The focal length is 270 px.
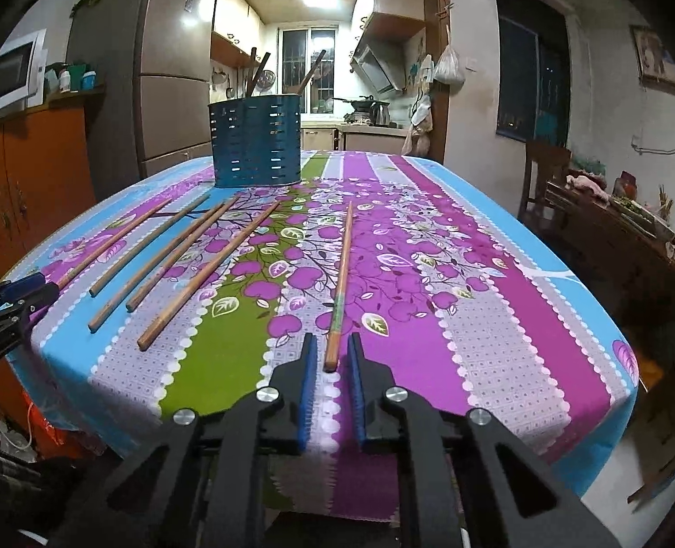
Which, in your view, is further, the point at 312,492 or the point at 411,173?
the point at 411,173

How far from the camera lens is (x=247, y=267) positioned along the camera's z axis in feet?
0.648

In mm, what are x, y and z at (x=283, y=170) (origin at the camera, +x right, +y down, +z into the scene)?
(-79, -154, 380)

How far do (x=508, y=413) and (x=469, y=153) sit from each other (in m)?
1.699

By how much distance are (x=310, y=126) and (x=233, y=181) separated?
2.915 metres

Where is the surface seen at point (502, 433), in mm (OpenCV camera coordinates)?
(46, 44, 56)

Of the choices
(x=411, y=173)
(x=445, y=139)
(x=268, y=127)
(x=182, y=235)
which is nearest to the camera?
(x=182, y=235)

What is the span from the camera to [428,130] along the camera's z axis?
54.68 inches

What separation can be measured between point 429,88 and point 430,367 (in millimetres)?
1691

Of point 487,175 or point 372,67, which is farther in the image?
point 372,67

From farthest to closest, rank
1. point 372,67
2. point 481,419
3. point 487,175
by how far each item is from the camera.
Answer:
point 372,67 → point 487,175 → point 481,419

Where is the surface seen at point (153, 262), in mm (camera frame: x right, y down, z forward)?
(-158, -11, 194)

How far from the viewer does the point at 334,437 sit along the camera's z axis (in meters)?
0.093

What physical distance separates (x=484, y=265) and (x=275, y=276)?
17.4 centimetres

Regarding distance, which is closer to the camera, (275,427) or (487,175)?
(275,427)

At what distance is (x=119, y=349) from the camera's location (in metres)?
0.118

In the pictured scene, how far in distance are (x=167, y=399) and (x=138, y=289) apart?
0.102 meters

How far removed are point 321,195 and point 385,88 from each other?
2.555 meters

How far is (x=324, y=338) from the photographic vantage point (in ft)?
0.464

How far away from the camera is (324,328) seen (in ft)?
0.483

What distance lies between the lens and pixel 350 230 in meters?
0.255

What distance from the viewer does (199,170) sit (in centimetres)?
55.6

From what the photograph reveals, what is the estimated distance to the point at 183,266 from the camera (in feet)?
0.641
